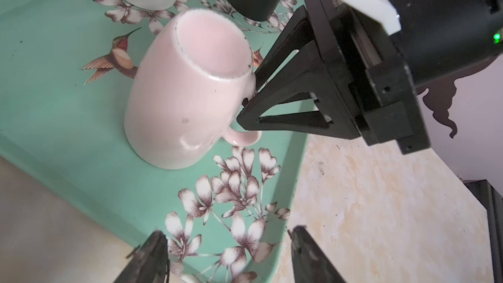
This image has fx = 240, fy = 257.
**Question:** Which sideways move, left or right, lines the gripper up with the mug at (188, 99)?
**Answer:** left

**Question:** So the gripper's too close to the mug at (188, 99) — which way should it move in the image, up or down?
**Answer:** down

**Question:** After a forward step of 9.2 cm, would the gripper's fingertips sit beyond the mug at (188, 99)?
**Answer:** yes

